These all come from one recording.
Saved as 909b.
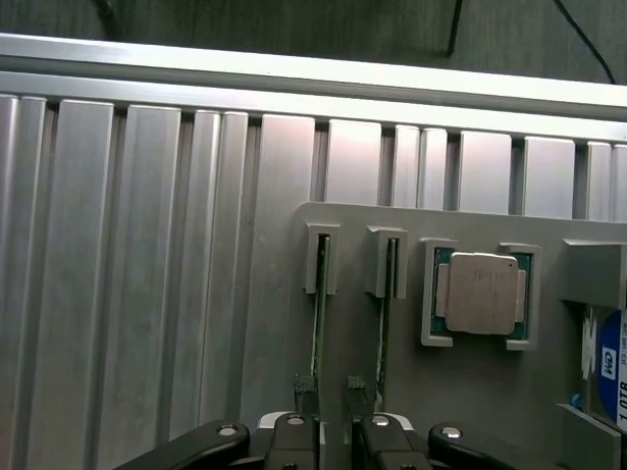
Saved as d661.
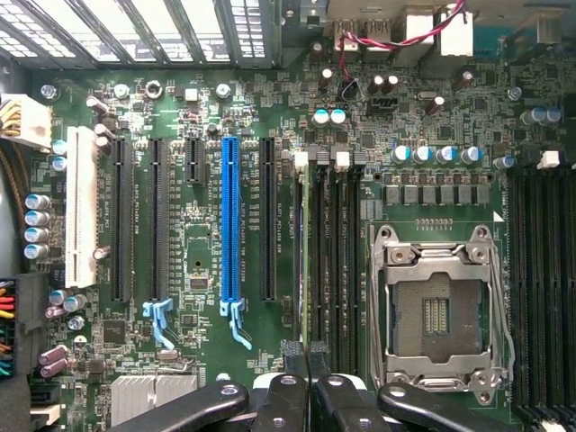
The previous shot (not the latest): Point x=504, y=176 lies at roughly 0.242 m from the camera.
